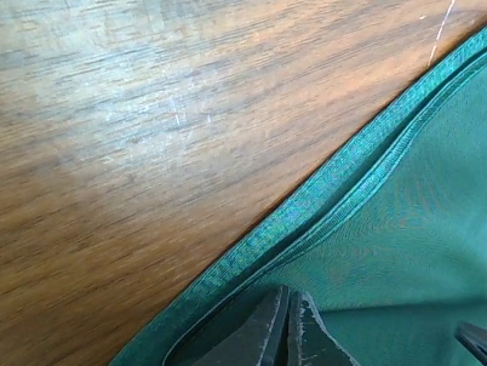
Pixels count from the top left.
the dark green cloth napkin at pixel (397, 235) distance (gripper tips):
5.9 cm.
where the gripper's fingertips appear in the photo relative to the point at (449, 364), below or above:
Above.
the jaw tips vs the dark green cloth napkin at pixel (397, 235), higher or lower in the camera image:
Lower.
